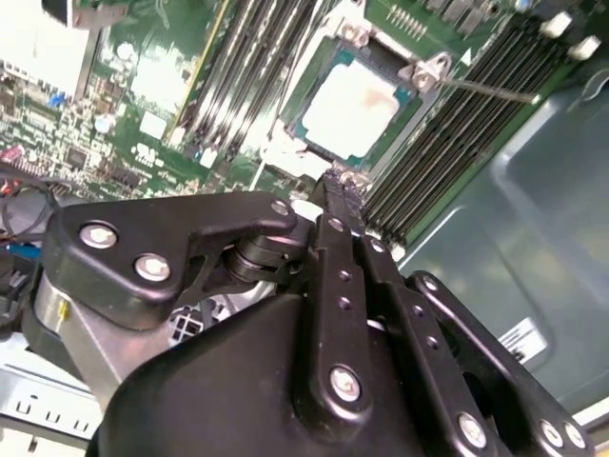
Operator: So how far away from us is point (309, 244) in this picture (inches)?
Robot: From where the picture was taken, point (309, 244) is about 4.4in away.
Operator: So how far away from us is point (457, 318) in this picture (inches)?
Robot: From where the picture was taken, point (457, 318) is about 4.2in away.
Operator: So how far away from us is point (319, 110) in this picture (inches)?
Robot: From where the picture was taken, point (319, 110) is about 8.2in away.
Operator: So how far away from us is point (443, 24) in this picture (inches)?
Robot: From where the picture was taken, point (443, 24) is about 7.5in away.
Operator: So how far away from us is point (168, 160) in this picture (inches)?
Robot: From where the picture was taken, point (168, 160) is about 9.3in away.
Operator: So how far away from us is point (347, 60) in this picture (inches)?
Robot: From where the picture was taken, point (347, 60) is about 7.7in away.
